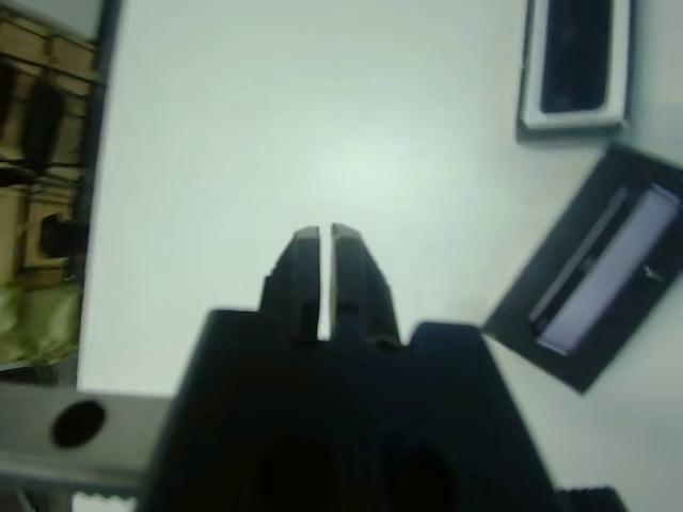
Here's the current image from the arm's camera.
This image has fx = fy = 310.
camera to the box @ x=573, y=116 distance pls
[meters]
~0.154 meters
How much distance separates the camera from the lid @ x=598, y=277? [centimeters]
~14.6 centimeters
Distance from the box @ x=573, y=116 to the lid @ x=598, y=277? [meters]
~0.080 meters
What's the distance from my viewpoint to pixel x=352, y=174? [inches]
~9.6 inches
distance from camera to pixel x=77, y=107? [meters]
~1.914 meters
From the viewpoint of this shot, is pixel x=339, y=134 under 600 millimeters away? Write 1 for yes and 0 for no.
1
